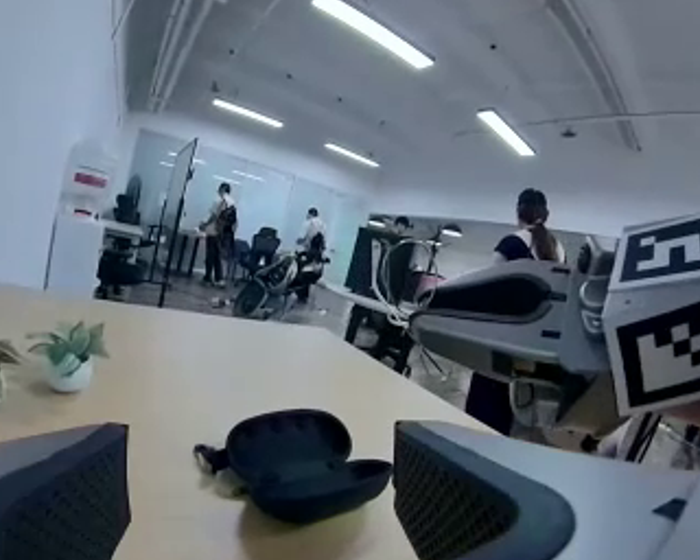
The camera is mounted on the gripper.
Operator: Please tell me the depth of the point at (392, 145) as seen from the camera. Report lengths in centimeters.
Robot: About 592.5 centimeters from the camera.
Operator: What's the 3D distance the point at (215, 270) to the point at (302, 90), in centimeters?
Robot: It comes to 320.6 centimeters.
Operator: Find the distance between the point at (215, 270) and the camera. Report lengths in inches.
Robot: Somewhere near 176.1 inches.
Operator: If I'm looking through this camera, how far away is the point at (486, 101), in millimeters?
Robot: About 4254 millimeters from the camera.
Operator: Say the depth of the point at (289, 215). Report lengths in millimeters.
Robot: 5142 millimeters or so.
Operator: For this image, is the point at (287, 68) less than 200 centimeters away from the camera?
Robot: No
